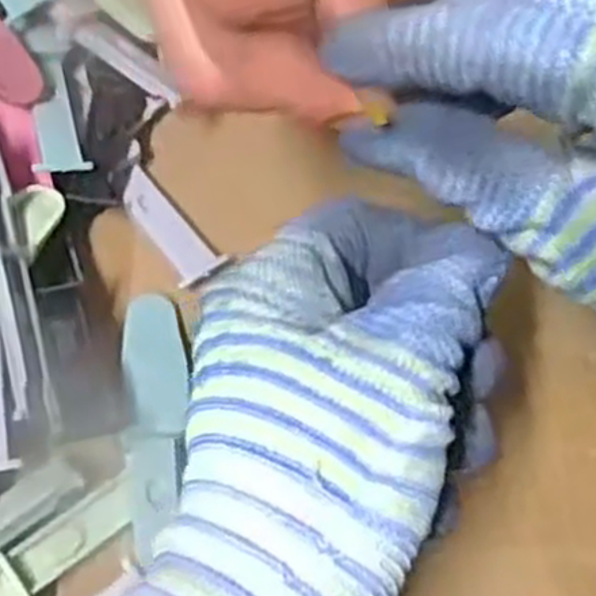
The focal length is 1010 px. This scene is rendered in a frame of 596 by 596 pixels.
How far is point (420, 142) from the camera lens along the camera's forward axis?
0.832 feet

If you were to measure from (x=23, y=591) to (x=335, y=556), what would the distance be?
5.00 inches

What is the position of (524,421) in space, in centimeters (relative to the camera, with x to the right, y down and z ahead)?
(7.7, 4.1, 37.8)

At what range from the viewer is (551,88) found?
220 mm

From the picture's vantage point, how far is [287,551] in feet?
0.735

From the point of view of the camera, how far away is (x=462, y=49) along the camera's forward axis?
22.6 cm

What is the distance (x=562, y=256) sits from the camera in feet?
0.799

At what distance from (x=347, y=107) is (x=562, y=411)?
0.172 meters

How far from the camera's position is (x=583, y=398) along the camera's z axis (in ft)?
1.265

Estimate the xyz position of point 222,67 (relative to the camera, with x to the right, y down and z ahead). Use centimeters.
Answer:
(-1.9, -5.8, 24.9)

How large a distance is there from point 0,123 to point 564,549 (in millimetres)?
245

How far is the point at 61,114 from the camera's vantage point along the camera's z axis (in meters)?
0.362

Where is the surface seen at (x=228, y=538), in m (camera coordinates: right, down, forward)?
(-0.016, 0.050, 0.228)

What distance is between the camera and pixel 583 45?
21.7cm

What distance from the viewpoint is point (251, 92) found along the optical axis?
0.838 feet
